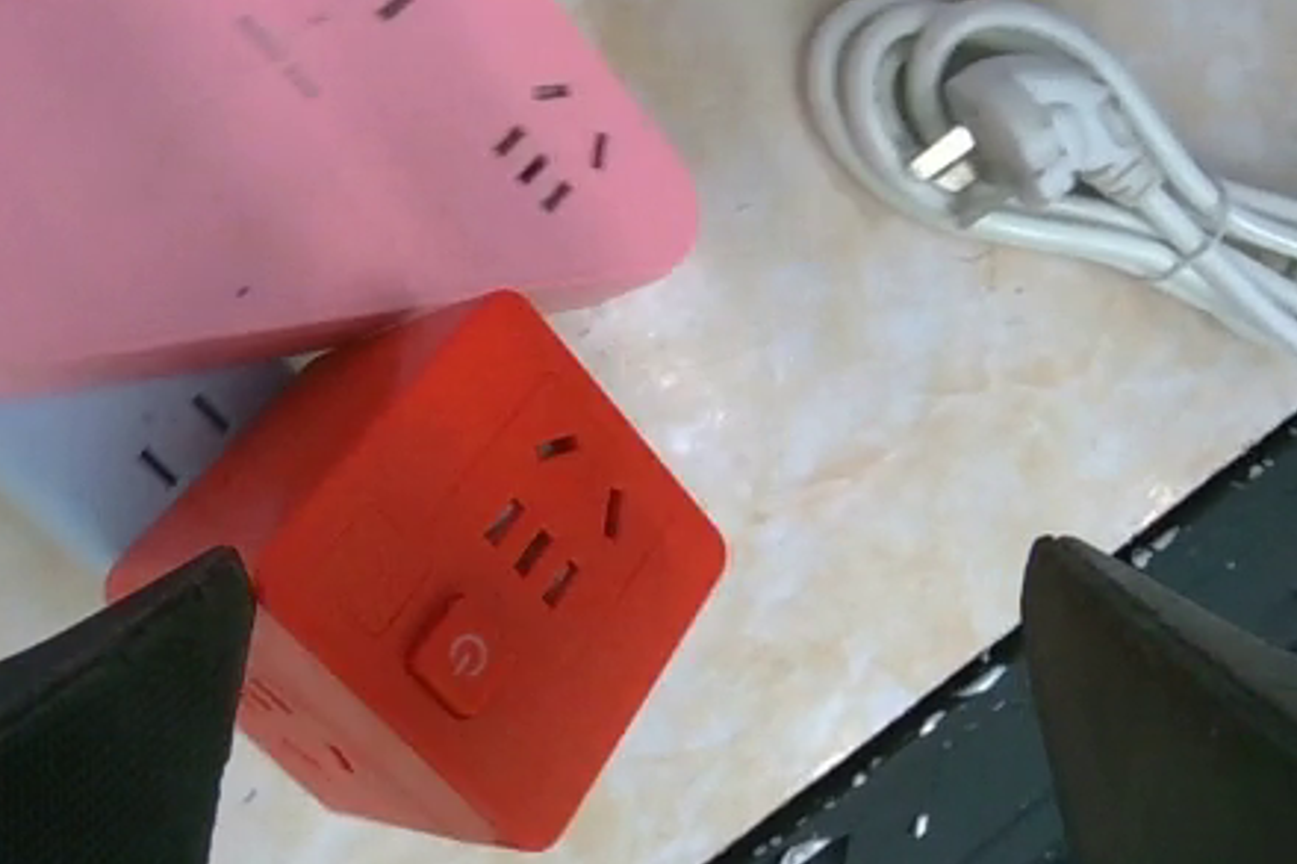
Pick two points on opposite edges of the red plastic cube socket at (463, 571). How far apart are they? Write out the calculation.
Real span ~ 7.0 cm
Edge pixels: (276, 759), (620, 415)
Apparent span = sqrt((620 - 276)**2 + (759 - 415)**2) = 486 px
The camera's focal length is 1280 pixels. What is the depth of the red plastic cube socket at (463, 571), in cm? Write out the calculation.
Depth = focal length * real span / apparent span = 1280 * 7.0 / 486 = 18.4 cm
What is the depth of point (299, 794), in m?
0.26
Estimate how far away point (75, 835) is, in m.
0.10
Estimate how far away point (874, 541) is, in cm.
30.8
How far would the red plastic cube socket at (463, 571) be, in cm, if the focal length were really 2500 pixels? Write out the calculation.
Depth = focal length * real span / apparent span = 2500 * 7.0 / 486 = 36.0 cm
